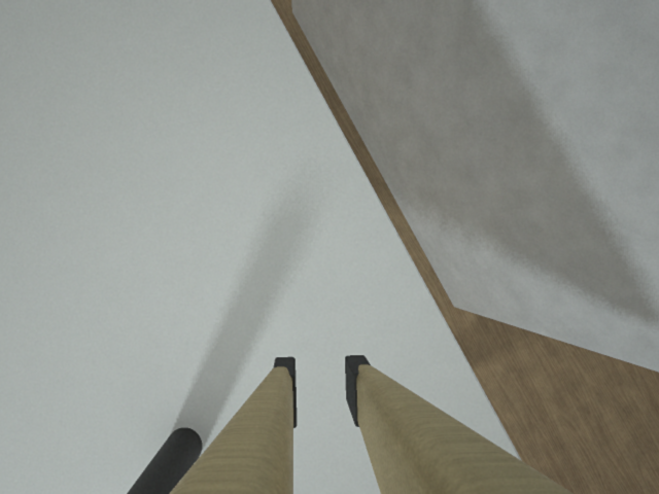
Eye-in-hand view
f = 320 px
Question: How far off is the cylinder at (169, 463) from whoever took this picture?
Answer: Estimated at 214mm.

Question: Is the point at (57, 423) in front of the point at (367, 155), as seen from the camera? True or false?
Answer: True.

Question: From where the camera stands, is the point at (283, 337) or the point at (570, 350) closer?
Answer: That's the point at (283, 337).

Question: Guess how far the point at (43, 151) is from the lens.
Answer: Estimated at 255mm.

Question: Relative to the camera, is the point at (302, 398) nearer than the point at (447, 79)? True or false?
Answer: True.

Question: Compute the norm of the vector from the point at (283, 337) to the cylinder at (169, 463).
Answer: They're about 121mm apart.

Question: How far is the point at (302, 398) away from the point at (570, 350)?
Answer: Close to 1105mm.

